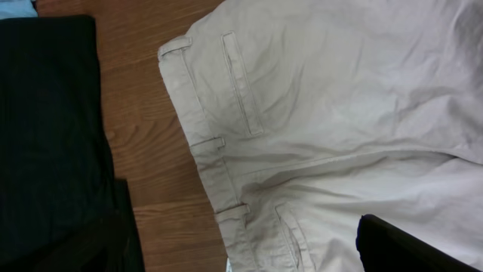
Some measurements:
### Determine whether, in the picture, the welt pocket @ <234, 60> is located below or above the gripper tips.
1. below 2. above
2

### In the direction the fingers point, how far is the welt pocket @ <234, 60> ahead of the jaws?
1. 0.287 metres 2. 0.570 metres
1

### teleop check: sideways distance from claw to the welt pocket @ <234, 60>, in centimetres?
left: 1.1 centimetres

